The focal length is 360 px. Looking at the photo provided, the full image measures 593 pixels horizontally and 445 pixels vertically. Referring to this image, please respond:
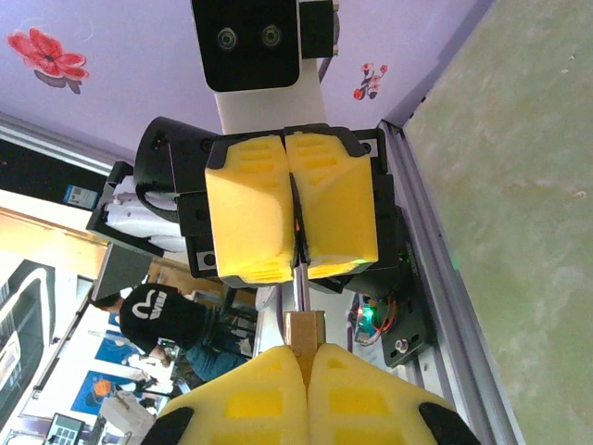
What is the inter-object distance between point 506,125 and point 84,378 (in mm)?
4172

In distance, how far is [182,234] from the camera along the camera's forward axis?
166mm

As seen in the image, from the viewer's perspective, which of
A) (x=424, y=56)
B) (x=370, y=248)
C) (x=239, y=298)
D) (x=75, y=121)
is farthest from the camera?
(x=239, y=298)

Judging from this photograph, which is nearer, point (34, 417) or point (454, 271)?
point (454, 271)

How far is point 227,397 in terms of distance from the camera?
6.7 centimetres

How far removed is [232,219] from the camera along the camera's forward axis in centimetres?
10.2

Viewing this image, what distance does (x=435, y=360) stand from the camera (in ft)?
1.072

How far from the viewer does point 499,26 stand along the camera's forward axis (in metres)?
0.404

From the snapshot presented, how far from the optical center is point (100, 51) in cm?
57.2

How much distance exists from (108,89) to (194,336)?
7.706ft

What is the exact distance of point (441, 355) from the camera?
32.2 centimetres

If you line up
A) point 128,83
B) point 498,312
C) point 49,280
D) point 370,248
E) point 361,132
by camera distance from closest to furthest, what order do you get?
point 370,248, point 361,132, point 498,312, point 128,83, point 49,280

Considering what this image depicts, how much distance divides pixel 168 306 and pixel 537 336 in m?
2.492

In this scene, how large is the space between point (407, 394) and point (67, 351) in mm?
4311

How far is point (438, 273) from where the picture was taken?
1.197ft

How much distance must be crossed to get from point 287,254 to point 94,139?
2.395ft

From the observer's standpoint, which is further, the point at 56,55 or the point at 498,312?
the point at 56,55

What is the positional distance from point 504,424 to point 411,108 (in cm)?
50.0

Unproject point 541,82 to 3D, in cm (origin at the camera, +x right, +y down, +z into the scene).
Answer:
(21.7, -12.6, 31.9)

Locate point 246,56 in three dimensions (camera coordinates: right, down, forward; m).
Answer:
(-0.022, -0.069, 0.149)

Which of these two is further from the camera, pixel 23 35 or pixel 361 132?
pixel 23 35

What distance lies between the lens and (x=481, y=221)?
0.330 m

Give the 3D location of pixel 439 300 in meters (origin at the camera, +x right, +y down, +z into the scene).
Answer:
(0.135, 0.074, 0.345)
